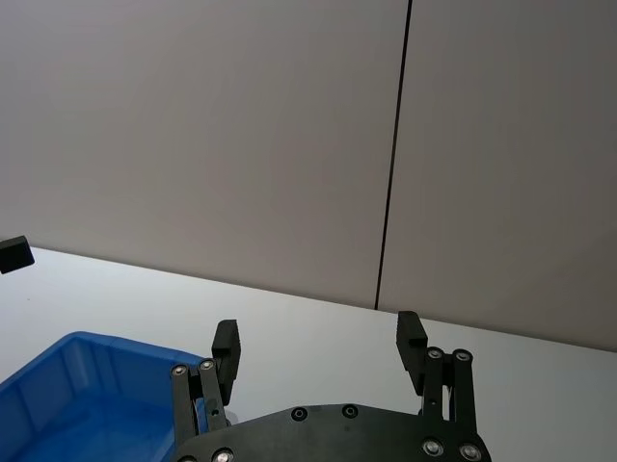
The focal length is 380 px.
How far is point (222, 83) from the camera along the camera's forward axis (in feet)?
1.682

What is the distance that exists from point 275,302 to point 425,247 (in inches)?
9.16

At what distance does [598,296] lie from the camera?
464mm

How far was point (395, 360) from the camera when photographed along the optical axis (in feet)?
1.527

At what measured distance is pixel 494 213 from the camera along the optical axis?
0.467 m

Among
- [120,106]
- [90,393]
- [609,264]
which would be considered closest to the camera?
[90,393]

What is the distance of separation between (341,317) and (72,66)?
0.549 metres

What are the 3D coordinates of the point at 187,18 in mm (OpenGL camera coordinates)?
(-156, 280, -494)

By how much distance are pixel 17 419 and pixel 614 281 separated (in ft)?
2.116

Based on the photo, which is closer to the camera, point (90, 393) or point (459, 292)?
point (90, 393)

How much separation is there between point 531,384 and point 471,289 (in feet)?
0.430

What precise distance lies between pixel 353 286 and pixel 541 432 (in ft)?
0.918

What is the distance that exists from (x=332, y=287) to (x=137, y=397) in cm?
29.9

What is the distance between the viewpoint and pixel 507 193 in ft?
1.490

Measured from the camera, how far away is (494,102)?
1.389 feet

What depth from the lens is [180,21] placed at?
1.634 ft

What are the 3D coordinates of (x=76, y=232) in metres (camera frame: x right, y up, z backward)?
(-0.423, -0.002, -0.693)

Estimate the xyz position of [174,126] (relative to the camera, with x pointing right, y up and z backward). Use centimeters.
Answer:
(-19.4, 15.5, -55.8)

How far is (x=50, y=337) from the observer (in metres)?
0.493

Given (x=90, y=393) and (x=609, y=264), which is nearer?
(x=90, y=393)

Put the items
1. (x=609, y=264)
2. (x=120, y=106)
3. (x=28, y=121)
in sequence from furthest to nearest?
1. (x=28, y=121)
2. (x=120, y=106)
3. (x=609, y=264)

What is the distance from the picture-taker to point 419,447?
0.100 metres

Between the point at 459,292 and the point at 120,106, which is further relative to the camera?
the point at 120,106
